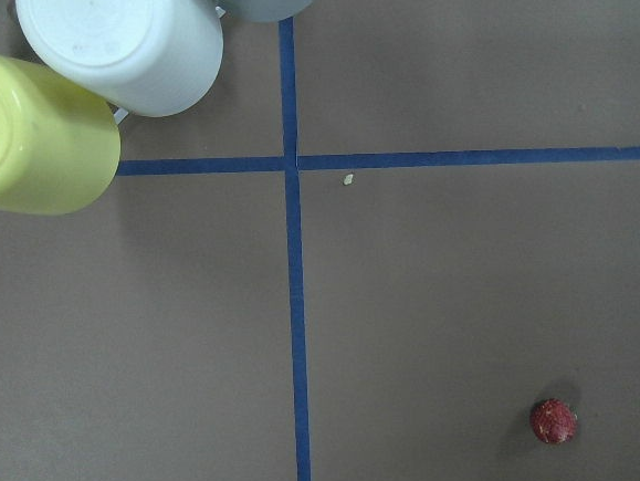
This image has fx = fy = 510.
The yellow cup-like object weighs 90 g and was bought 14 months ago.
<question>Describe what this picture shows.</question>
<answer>A grey-brown surface is divided by crossing strips of blue tape, with yellow, white and grey cup-like objects at the top left and a small, round, red strawberry-like object at the lower right.</answer>
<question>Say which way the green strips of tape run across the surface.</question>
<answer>The tape is blue, not green; it runs both ways, forming a cross</answer>
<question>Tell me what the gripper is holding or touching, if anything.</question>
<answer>Nothing that can be seen</answer>
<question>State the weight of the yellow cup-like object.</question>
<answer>90 g</answer>
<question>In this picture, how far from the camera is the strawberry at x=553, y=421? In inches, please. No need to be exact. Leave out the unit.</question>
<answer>14</answer>
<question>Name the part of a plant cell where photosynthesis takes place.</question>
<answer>The chloroplast</answer>
